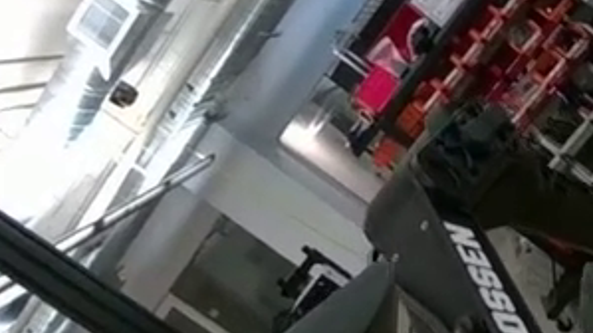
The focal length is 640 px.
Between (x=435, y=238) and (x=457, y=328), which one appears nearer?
(x=457, y=328)

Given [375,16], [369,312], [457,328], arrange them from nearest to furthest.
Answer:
1. [369,312]
2. [457,328]
3. [375,16]

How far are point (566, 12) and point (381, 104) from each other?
75.6cm

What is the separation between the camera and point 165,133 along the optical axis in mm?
5228

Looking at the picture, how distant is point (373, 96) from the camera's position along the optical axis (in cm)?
244.4

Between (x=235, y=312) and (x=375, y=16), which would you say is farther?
(x=235, y=312)

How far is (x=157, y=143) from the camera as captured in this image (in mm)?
5241

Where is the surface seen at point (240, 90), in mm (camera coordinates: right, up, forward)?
(-408, 603, 5278)

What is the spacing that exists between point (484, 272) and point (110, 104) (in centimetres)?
454.2

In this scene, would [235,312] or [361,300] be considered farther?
[235,312]

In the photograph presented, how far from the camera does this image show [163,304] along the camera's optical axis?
546.3 cm

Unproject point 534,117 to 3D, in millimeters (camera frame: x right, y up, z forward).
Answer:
(820, 169, 2104)

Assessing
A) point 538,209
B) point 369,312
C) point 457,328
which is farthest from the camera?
point 538,209

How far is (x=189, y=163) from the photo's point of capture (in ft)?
18.088

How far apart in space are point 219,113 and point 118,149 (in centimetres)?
89.0

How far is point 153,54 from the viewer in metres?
4.524

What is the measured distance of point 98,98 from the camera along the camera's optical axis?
4400 millimetres

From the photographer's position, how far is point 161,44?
452.6 centimetres

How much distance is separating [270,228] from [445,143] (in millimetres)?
5061

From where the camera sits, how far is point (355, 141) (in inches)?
104.82

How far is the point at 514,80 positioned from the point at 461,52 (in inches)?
8.61

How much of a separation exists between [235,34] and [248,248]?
170.9cm

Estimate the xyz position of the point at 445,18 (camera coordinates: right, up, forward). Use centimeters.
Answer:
(48.7, 48.3, 204.6)
